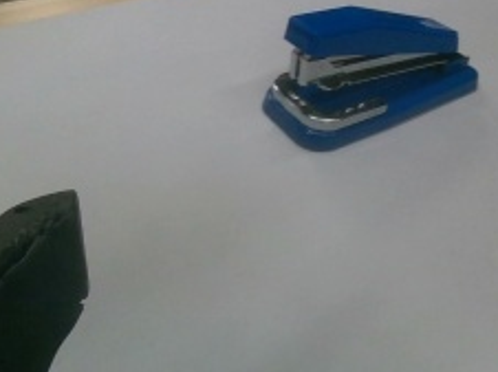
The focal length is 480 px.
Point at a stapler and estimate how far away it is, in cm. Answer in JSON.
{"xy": [380, 67], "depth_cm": 26.5}
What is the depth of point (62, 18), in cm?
35.3
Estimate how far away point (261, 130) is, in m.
0.26
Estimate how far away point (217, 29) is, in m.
0.35
